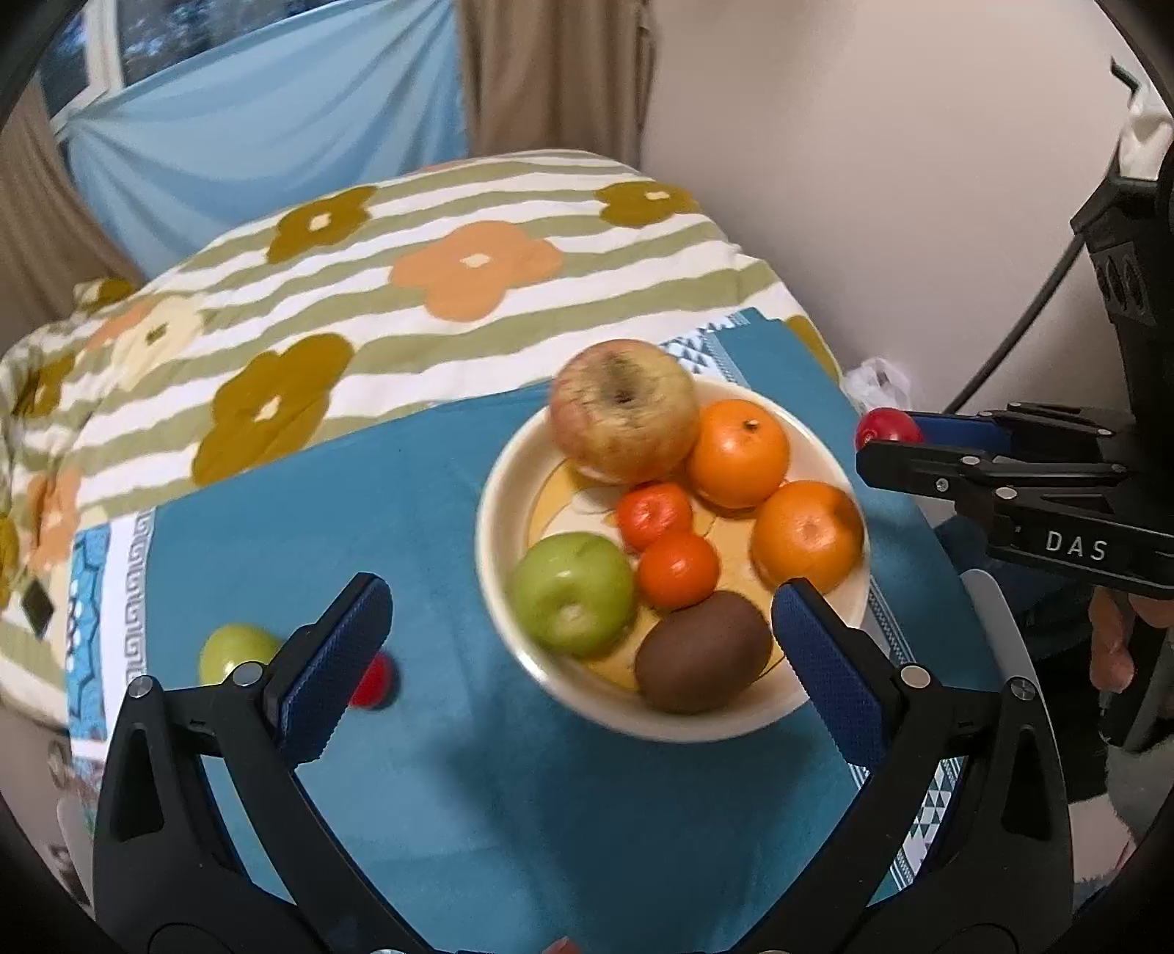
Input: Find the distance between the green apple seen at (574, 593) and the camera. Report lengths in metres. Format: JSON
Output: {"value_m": 0.168}
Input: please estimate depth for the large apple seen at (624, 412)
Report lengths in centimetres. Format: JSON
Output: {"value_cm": 19.3}
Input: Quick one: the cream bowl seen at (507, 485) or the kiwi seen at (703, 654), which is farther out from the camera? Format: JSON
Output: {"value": "cream bowl"}
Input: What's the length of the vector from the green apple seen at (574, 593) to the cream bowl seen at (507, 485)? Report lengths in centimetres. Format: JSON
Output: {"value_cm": 7.3}
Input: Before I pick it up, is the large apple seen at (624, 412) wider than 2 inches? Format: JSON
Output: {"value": true}
